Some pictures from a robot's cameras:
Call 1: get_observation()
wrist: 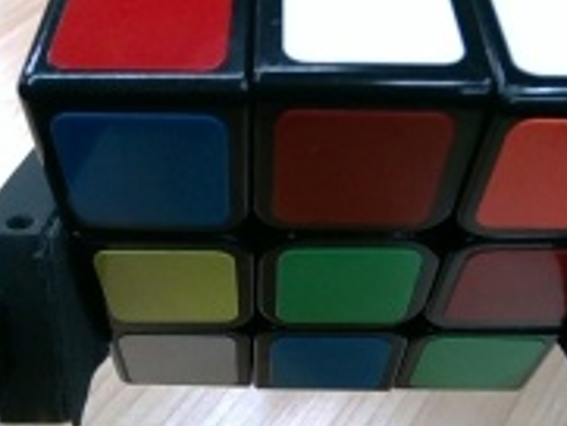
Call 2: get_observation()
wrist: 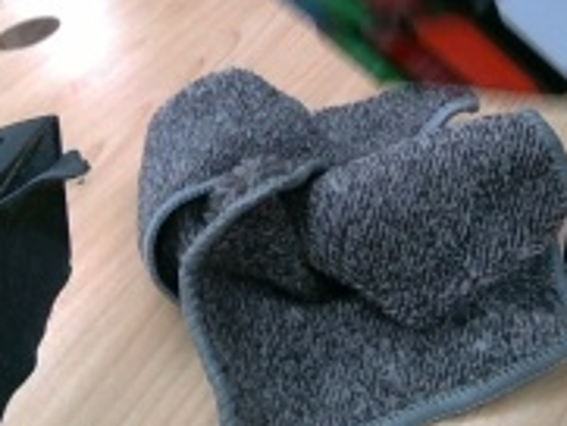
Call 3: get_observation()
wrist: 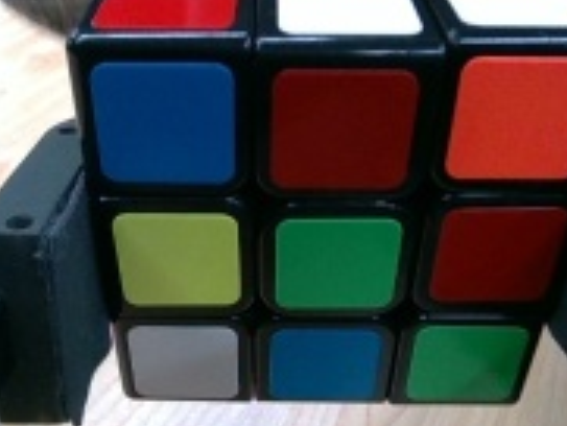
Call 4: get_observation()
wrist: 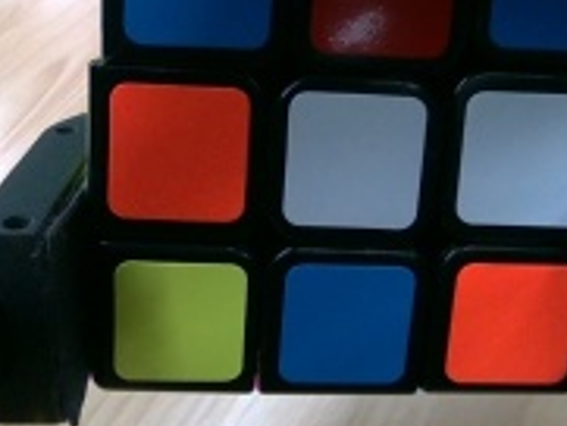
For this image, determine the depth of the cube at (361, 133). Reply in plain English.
It's 3.2 inches away.
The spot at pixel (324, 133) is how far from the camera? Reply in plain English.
Maybe 3.2 inches.
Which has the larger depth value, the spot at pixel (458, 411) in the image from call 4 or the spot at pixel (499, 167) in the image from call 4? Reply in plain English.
The more distant is the spot at pixel (458, 411) in the image from call 4.
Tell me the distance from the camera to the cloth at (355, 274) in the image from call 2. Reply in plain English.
It's roughly 7.5 inches from the lens.
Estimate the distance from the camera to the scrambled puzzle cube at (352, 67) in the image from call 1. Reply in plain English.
Maybe 2.4 inches.
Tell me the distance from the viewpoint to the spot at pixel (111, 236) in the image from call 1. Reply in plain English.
The spot at pixel (111, 236) in the image from call 1 sits about 3.1 inches away.
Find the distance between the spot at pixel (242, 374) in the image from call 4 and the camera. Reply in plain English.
3.6 inches from the camera.
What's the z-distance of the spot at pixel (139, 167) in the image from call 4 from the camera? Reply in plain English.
It's about 3.2 inches away.
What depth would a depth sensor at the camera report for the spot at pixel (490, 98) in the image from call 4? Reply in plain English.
Around 3.2 inches.
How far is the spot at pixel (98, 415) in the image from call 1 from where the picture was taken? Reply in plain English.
7.7 inches, roughly.
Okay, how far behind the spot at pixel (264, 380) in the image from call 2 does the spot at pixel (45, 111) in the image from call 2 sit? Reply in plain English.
Estimated 6.8 inches.
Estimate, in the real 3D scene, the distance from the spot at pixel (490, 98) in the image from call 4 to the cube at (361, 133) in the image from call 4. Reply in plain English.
Around 0.6 inches.
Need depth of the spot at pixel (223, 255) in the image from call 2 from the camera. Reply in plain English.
Somewhere near 7.6 inches.
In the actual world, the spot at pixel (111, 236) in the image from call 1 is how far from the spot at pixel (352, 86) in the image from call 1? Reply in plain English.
approx 1.4 inches
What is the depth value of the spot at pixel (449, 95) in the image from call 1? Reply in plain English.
The camera is 2.4 inches from the spot at pixel (449, 95) in the image from call 1.
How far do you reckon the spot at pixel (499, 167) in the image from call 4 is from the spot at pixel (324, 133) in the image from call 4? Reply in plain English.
Around 0.9 inches, point to point.
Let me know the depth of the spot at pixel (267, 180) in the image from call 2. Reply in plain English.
Depth: 7.8 inches.
